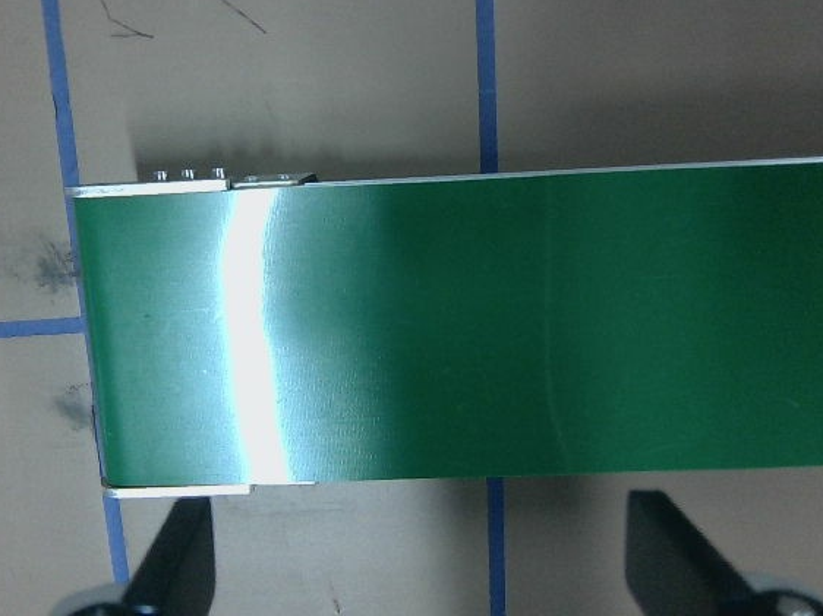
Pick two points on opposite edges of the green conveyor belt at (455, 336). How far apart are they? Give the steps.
Actual size ~ 14.9 cm
Opposite edges: (449, 180), (461, 476)
Apparent size = sqrt((461 - 449)**2 + (476 - 180)**2) = 296 px
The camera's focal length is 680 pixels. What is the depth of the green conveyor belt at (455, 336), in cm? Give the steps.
Distance from the camera = focal length * actual size / apparent size = 680 * 14.9 / 296 = 34.2 cm
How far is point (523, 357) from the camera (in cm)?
33.5
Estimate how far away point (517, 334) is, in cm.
33.3
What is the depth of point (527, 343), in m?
0.334
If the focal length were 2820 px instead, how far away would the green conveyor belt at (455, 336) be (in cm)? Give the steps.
Distance from the camera = focal length * actual size / apparent size = 2820 * 14.9 / 296 = 142.0 cm
